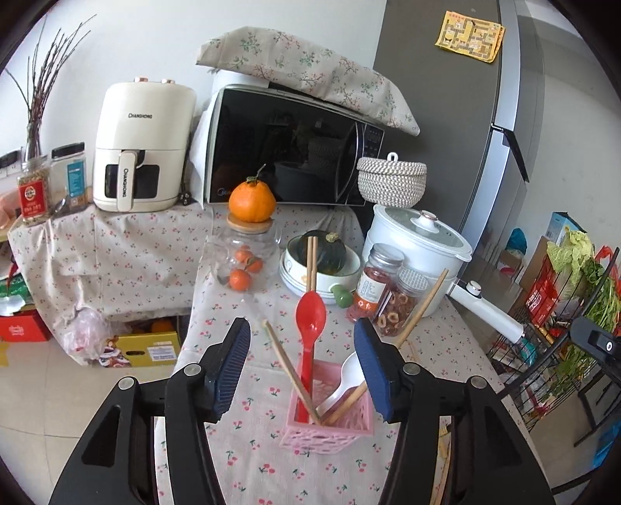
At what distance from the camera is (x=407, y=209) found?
0.527m

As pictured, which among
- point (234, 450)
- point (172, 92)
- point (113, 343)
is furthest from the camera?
point (113, 343)

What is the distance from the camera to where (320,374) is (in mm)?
227

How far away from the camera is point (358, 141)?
547 mm

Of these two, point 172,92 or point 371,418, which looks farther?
point 172,92

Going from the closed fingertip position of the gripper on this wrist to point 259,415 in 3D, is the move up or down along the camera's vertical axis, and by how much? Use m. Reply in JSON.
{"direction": "down", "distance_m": 0.153}

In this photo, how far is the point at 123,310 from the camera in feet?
1.399

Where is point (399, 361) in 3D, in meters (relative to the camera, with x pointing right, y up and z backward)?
(0.037, -0.039, -0.082)

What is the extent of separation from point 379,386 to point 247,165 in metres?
0.479

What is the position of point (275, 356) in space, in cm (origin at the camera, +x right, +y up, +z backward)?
(-4.1, -13.9, -33.1)

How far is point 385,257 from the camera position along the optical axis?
1.181 feet

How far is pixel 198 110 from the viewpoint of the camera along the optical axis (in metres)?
0.495

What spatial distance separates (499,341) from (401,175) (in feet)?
1.816

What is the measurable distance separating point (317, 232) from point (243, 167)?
0.677 feet

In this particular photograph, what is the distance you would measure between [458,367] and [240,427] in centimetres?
40.2

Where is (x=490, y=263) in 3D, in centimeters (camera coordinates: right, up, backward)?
(93.5, -0.7, -92.3)

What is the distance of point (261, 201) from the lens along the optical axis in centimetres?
37.9

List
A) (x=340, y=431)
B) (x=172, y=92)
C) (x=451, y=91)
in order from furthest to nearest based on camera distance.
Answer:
(x=451, y=91) > (x=172, y=92) > (x=340, y=431)

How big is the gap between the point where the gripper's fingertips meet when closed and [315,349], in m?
0.252

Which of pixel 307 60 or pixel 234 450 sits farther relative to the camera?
pixel 307 60

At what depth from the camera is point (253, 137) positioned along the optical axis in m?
0.430

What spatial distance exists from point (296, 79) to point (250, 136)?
155 millimetres

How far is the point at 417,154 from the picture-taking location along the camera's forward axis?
0.679 m

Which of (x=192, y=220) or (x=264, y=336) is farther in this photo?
(x=192, y=220)

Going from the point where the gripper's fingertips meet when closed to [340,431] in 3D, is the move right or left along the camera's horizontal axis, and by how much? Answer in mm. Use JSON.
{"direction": "right", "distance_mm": 32}

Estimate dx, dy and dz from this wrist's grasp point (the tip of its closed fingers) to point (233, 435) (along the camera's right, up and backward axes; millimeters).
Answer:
(-81, -165, -83)

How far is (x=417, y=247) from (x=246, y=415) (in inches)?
14.64
